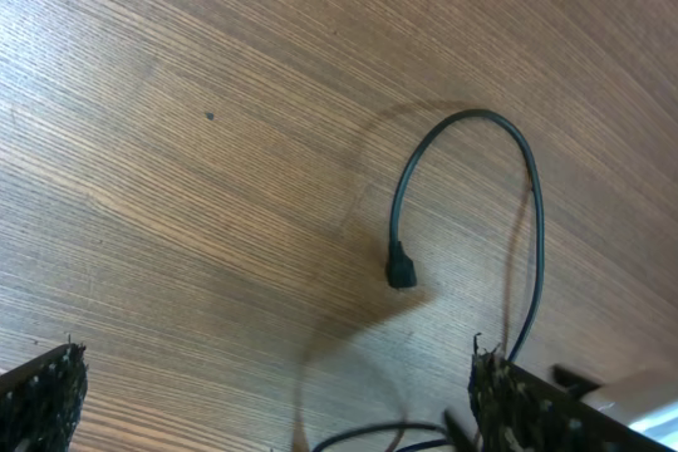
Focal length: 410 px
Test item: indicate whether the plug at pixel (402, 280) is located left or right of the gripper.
right
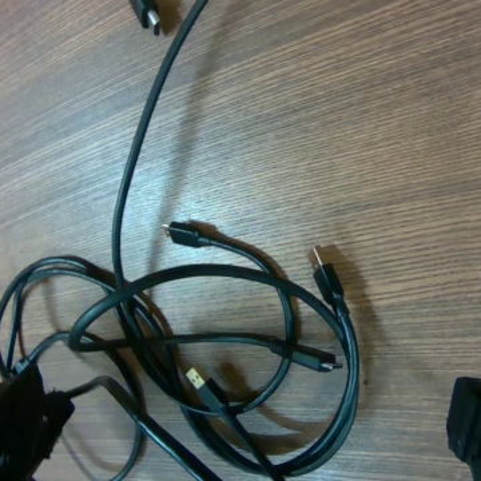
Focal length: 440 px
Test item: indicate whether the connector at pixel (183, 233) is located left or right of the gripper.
left
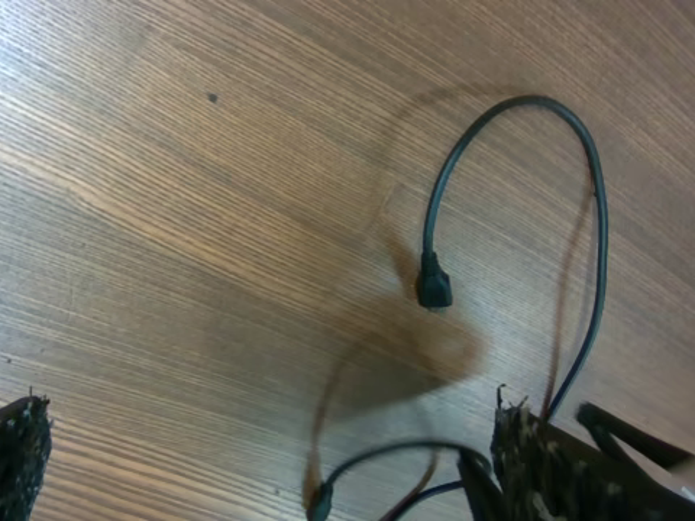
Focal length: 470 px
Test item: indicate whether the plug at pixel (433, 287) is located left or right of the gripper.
right
